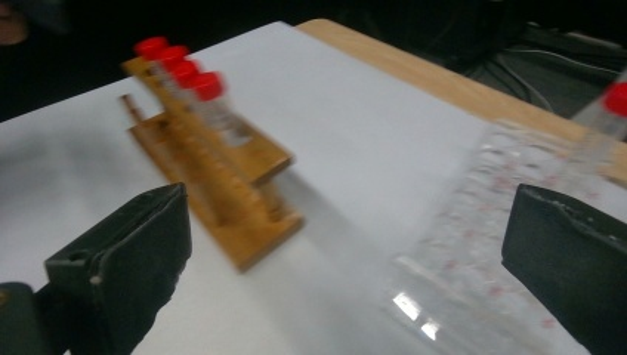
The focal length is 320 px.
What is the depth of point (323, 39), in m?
0.57
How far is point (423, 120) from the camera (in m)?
0.37
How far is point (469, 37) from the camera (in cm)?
143.1
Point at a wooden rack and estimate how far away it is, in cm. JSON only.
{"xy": [249, 219], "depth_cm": 27.3}
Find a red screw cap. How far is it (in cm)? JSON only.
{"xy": [207, 85], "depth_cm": 20.3}
